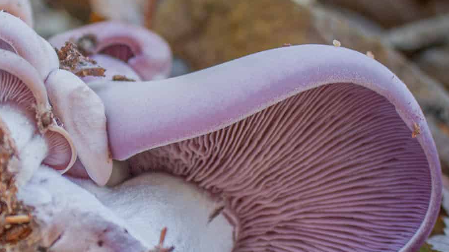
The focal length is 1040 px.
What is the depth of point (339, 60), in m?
0.210
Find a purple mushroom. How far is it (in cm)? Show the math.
Position in the image: (277, 173)
Edge pixels: (111, 149), (439, 195)
Span in pixels = √((439 − 111)² + (195 − 149)²) = 331 px
Physical span ≈ 7.5 cm
Depth = focal length × physical span / span in pixels = 1040 × 7.5 / 331 = 23.6 cm
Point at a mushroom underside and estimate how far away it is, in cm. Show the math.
Position in the image: (308, 183)
Edge pixels: (131, 174), (430, 183)
Span in pixels = √((430 − 131)² + (183 − 174)²) = 299 px
Physical span ≈ 6.9 cm
Depth = focal length × physical span / span in pixels = 1040 × 6.9 / 299 = 24.0 cm
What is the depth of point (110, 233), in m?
0.212
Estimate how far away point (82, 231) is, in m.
0.212
